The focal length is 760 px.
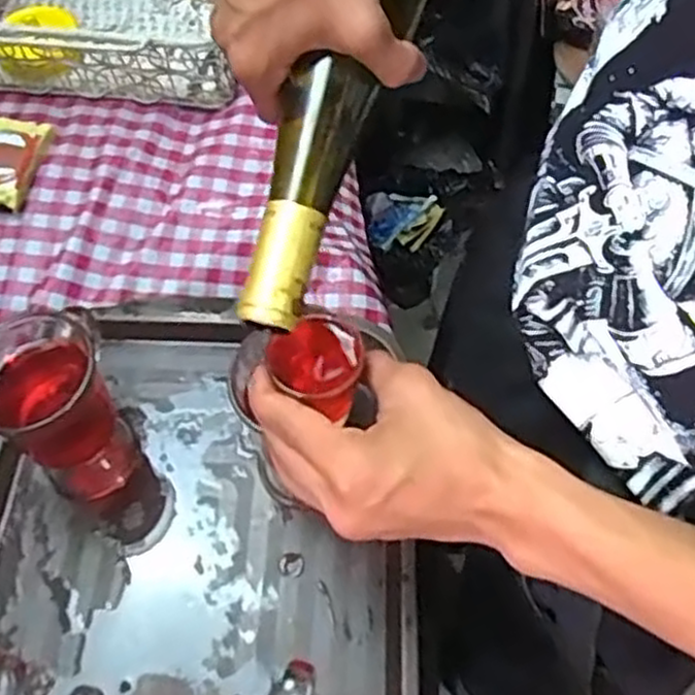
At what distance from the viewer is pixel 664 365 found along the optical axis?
0.292 metres

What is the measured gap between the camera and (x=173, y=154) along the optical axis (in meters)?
0.676

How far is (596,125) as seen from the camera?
1.001ft

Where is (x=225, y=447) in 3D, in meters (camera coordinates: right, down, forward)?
(-0.090, 0.068, 0.592)

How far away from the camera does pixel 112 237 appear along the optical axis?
0.637 metres

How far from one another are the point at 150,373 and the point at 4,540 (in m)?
0.145

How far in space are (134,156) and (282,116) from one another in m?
0.326

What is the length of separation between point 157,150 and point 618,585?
0.524 meters

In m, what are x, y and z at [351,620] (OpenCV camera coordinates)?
(0.004, 0.172, 0.543)

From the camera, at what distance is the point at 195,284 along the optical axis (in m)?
0.631

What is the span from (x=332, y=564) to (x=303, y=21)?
373 mm

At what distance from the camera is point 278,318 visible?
1.118ft

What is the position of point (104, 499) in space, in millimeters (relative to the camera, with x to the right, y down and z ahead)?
(-171, 101, 575)

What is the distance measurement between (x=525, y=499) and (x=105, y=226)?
0.441m

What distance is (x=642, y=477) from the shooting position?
34.9 cm

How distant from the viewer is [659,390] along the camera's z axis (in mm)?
296

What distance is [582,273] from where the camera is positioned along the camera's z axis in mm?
323
